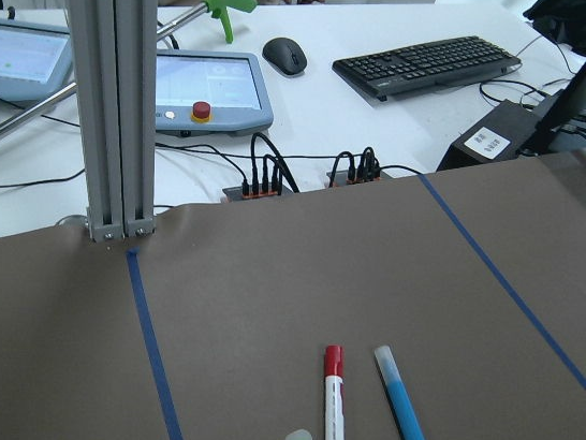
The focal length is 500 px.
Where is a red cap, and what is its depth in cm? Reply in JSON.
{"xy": [334, 351], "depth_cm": 45.9}
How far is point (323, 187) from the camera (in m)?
0.786
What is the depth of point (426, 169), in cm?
85.6
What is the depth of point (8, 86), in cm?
79.6
